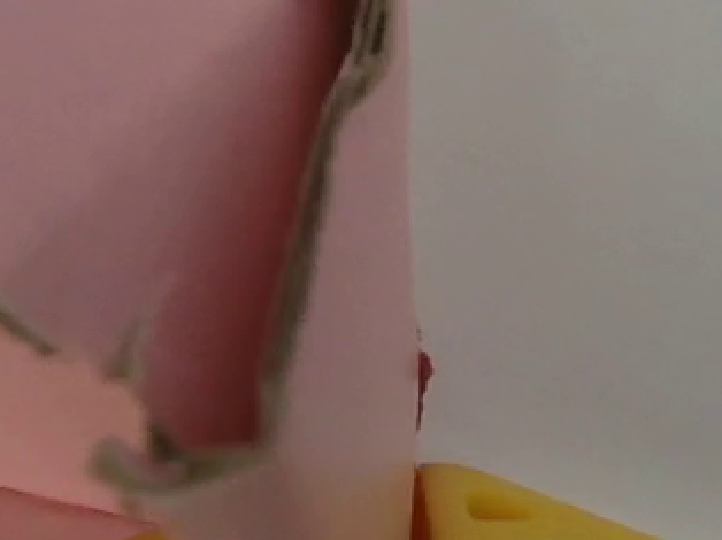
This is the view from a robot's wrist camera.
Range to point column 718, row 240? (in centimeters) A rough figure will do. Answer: approx. 18cm
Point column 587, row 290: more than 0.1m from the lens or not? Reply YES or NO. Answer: YES
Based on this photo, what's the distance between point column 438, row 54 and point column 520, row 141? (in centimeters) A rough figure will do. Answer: approx. 3cm
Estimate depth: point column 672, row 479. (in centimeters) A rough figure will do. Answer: approx. 17cm
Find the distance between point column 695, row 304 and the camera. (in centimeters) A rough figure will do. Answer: approx. 18cm
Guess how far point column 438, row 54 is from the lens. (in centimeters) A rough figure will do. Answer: approx. 19cm
